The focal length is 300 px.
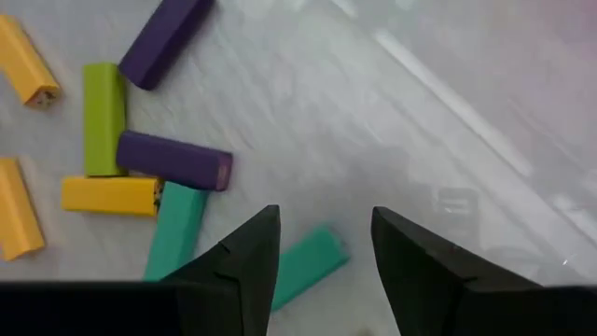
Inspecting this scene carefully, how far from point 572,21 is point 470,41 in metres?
0.045

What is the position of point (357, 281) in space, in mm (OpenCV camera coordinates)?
(35, 64, 175)

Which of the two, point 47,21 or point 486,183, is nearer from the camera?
point 486,183

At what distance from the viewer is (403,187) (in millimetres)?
169

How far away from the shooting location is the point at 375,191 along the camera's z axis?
17.3cm

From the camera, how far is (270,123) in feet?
0.622

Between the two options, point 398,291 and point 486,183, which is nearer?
point 398,291

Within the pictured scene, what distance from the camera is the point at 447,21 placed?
6.44 inches

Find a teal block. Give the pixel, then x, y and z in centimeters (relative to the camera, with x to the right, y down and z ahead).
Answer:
(308, 263), at (0.6, 5.2, 17.0)

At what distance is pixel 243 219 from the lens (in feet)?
0.635

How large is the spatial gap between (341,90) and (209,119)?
88 mm

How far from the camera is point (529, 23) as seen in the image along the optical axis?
0.504 feet

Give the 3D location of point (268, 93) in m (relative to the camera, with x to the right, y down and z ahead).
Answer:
(-0.018, -0.047, 0.190)

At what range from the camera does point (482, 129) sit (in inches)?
6.26

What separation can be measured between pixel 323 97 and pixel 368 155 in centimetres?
4.3

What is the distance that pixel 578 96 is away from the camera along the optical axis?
148mm

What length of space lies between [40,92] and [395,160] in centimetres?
25.2

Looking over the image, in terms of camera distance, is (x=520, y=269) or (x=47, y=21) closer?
(x=520, y=269)
